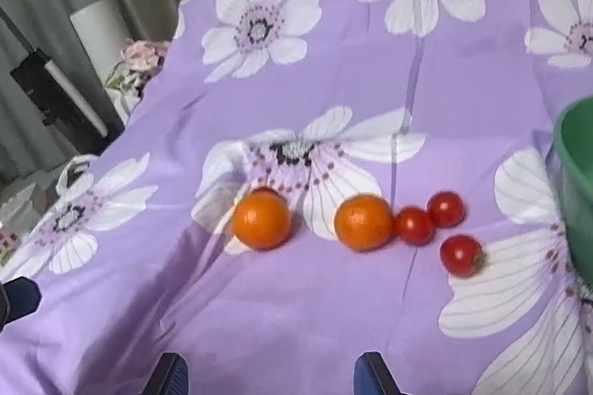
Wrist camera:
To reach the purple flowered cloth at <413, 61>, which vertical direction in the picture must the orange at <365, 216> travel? up
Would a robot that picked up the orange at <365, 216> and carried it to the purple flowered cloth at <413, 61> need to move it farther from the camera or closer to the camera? farther
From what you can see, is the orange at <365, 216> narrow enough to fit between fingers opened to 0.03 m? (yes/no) no
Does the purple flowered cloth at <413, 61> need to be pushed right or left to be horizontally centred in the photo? left
